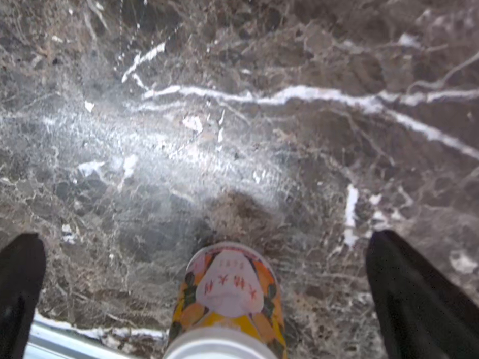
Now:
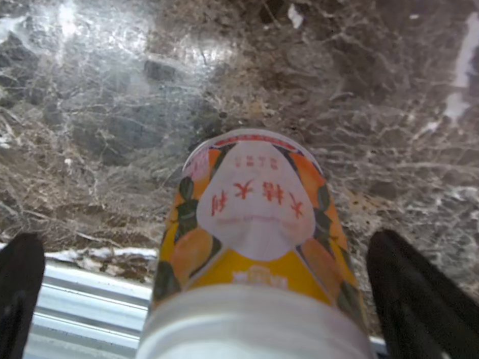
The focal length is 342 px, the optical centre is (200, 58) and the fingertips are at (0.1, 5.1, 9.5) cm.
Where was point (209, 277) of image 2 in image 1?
[201, 324]
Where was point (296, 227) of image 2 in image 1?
[251, 303]
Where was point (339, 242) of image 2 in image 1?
[278, 320]
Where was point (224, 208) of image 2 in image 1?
[212, 290]
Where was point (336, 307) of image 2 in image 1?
[265, 346]
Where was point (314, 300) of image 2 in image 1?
[254, 343]
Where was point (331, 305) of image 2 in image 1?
[263, 347]
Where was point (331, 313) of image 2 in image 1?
[263, 347]
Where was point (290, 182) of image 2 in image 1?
[250, 277]
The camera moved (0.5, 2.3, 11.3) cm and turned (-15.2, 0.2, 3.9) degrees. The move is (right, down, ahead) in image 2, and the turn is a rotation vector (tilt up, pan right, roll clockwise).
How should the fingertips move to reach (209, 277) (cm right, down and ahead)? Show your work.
Same point in image 1: (201, 324)
Lens distortion: small, but non-square pixels can throw off triangulation
Depth ≈ 8.9 cm
Right of the camera ≈ 0.2 cm
Down from the camera ≈ 5.3 cm
Offset = (right, down, depth) − fingertips = (0.2, 5.3, 8.9) − (0.1, 5.1, 9.5) = (0.1, 0.2, -0.6) cm
Between the fingers? yes
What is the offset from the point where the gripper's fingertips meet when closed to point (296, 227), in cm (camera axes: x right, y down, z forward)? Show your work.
Same point in image 1: (251, 303)
Lens distortion: small, but non-square pixels can throw off triangulation
Depth ≈ 10.1 cm
Right of the camera ≈ 2.8 cm
Down from the camera ≈ 4.7 cm
Offset = (right, down, depth) − fingertips = (2.8, 4.7, 10.1) − (0.1, 5.1, 9.5) = (2.7, -0.4, 0.6) cm
Between the fingers? maybe
